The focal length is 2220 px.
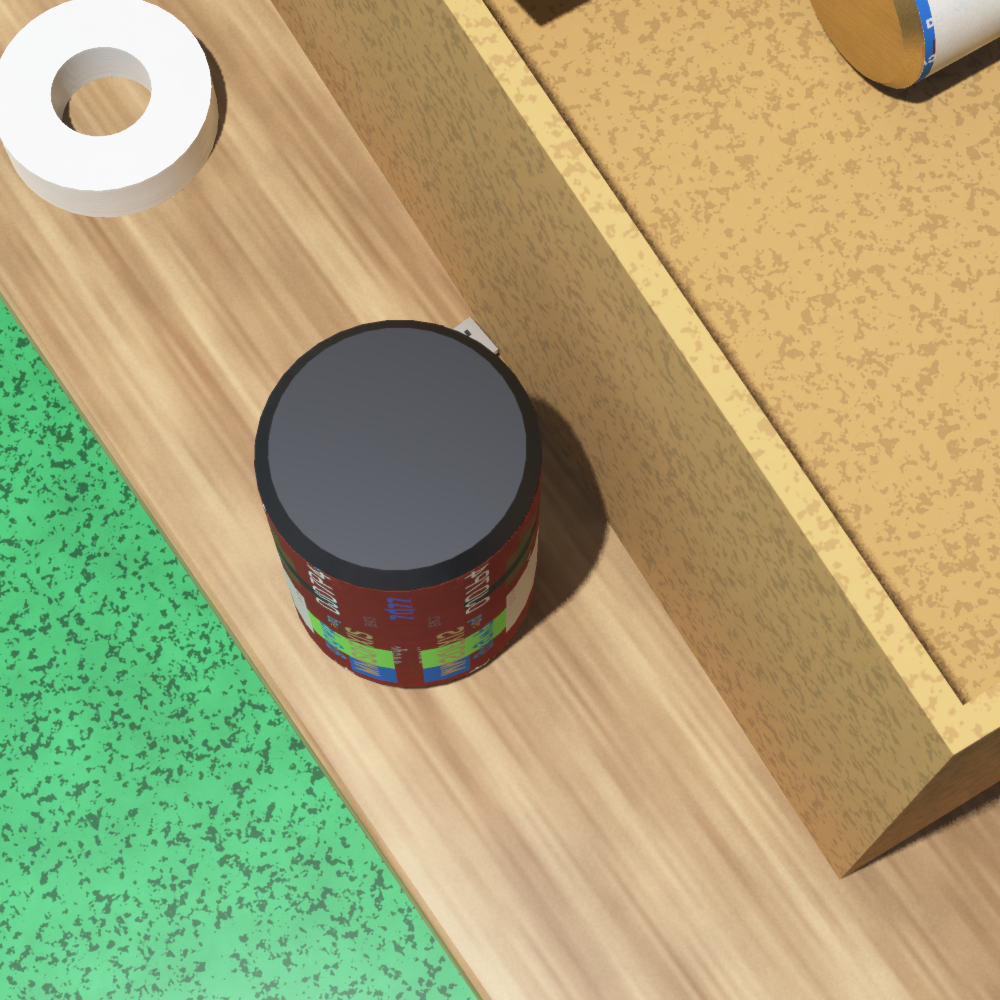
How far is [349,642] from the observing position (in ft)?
2.030

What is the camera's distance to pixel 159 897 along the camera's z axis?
139.9cm

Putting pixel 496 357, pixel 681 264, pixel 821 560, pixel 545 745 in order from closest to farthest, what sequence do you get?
pixel 821 560 → pixel 496 357 → pixel 545 745 → pixel 681 264

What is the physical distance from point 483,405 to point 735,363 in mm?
143

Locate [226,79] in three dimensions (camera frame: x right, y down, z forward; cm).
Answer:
(-8.9, -13.7, 72.4)

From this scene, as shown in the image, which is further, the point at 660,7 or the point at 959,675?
the point at 660,7

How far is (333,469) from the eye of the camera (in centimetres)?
56.4

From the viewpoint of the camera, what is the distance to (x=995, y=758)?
55.9 cm

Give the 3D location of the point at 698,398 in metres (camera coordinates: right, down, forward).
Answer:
(0.046, -0.024, 0.516)

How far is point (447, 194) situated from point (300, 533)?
134 mm

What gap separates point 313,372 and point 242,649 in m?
0.132

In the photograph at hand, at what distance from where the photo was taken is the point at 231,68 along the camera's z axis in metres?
0.725

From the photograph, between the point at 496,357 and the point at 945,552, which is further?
the point at 945,552

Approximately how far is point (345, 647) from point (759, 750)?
125 mm

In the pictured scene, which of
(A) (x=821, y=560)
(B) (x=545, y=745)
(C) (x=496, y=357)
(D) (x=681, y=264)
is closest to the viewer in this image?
(A) (x=821, y=560)

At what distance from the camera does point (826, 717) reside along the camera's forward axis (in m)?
0.560

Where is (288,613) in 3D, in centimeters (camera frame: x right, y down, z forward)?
(-6.4, 3.4, 66.6)

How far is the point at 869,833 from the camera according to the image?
1.906ft

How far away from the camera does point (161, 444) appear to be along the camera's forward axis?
683 millimetres

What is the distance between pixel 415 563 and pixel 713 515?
7.6cm

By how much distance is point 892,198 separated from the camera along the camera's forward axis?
707 mm

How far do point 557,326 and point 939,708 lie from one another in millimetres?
173

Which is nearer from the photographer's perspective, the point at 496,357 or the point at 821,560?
the point at 821,560
